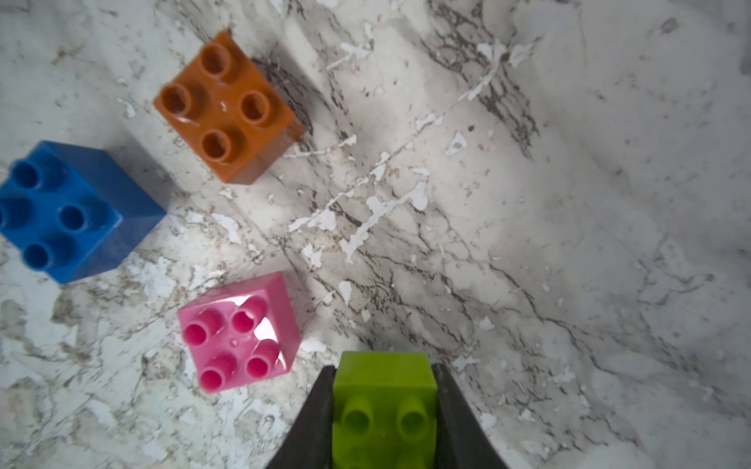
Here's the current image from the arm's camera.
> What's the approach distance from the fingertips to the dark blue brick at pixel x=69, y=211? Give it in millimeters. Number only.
12
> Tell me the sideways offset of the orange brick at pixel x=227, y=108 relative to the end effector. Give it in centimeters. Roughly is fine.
5 left
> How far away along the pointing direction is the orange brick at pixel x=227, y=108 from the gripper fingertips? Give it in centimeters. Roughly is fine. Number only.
3
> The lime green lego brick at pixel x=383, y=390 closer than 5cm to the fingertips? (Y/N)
Y
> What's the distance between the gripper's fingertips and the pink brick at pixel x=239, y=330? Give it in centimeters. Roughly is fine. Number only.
5
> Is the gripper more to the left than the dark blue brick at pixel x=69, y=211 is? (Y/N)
N
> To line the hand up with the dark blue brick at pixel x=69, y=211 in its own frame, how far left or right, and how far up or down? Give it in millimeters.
95 left, 57 up
